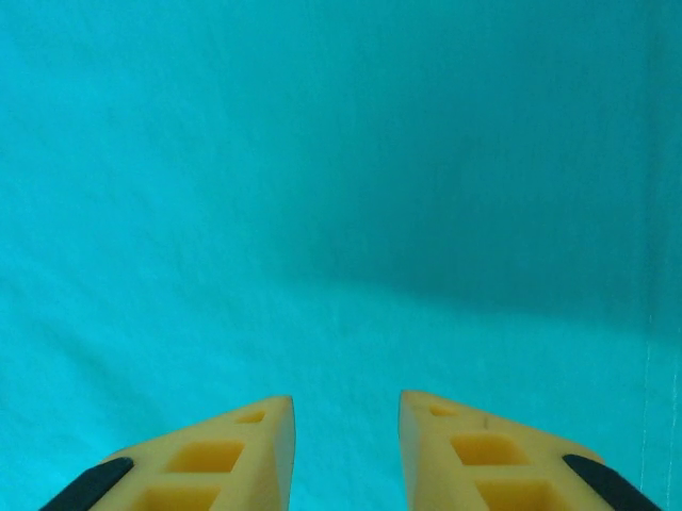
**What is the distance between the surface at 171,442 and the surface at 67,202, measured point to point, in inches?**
Approx. 4 inches.

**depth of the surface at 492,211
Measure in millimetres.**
Approx. 116 millimetres.

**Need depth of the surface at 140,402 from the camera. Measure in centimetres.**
Approx. 15 centimetres.

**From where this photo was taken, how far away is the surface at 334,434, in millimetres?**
Approx. 136 millimetres.

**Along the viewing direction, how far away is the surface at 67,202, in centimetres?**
Approx. 14 centimetres.

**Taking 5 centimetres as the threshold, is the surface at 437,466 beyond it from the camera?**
Yes.

